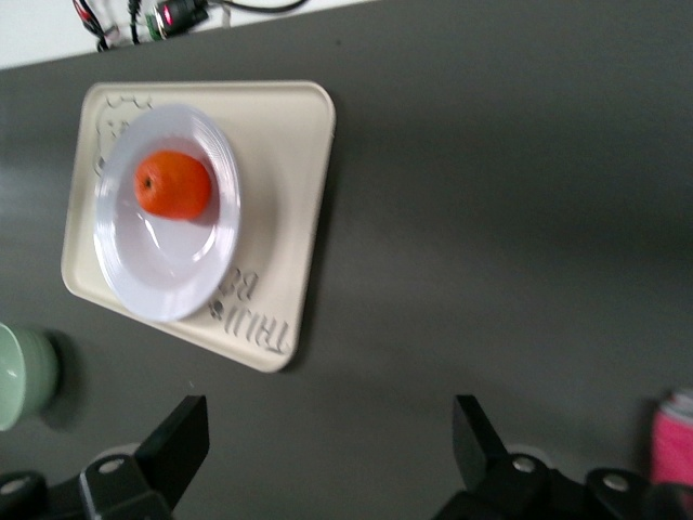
Where along the depth axis is the orange at (171, 184), counting from the camera?
A. 1.28 m
B. 0.59 m
C. 0.40 m
D. 0.87 m
Answer: C
Tell me the distance between the point at (272, 336) and the orange at (171, 184).
A. 0.17 m
B. 0.28 m
Answer: A
Find the distance between the plate at (162, 272) and the camera.
A. 0.27 m
B. 0.47 m
C. 0.09 m
D. 0.16 m
Answer: B
I need the actual distance from the point at (506, 44) to the plate at (162, 272), not the on-screen one.
A. 0.87 m
B. 0.40 m
Answer: B
